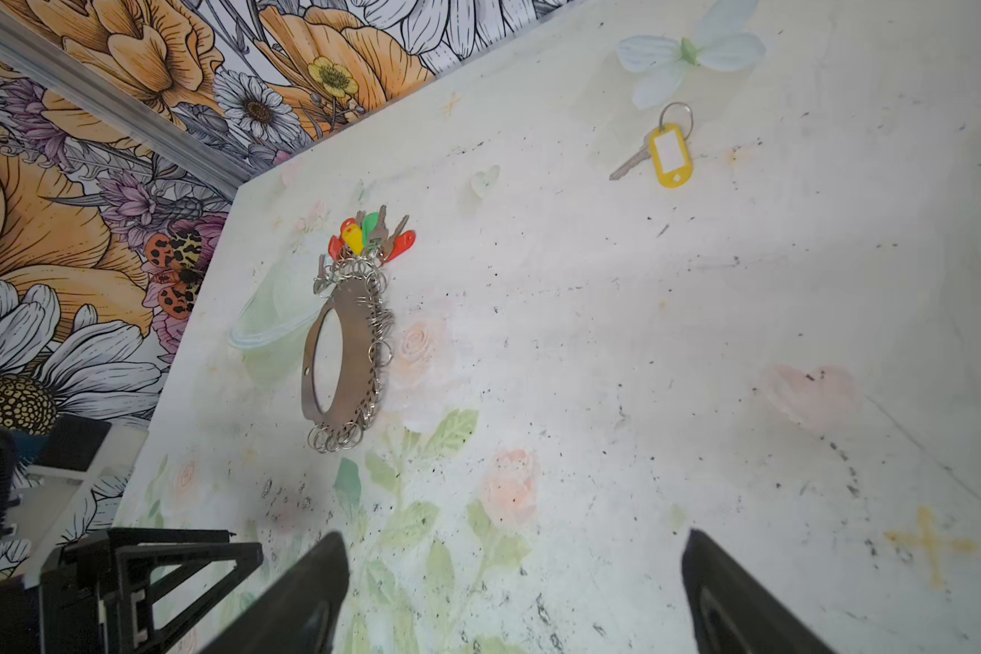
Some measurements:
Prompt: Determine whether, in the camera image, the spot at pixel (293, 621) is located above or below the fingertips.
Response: below

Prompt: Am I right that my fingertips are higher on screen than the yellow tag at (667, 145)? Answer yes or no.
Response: no

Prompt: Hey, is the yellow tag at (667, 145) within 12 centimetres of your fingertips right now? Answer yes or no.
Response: no

